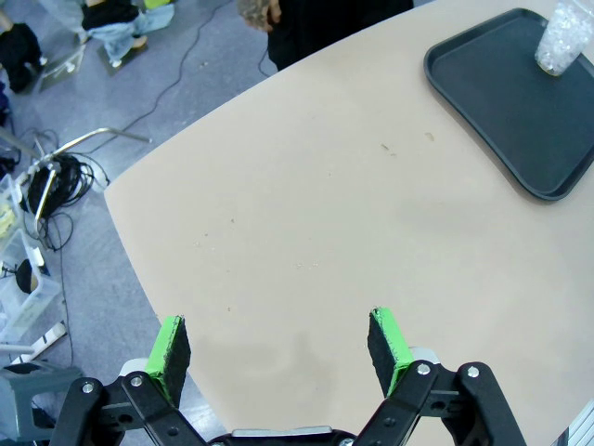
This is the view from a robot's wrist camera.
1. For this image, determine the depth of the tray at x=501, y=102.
36.1cm
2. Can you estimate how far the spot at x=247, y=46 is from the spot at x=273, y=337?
168.6cm
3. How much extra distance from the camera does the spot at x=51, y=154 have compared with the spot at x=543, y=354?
123.5cm
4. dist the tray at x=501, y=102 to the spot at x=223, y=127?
36.7cm
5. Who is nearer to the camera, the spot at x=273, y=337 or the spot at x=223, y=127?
the spot at x=273, y=337
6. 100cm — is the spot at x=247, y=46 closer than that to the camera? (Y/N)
N
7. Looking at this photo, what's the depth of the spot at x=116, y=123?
160.3cm
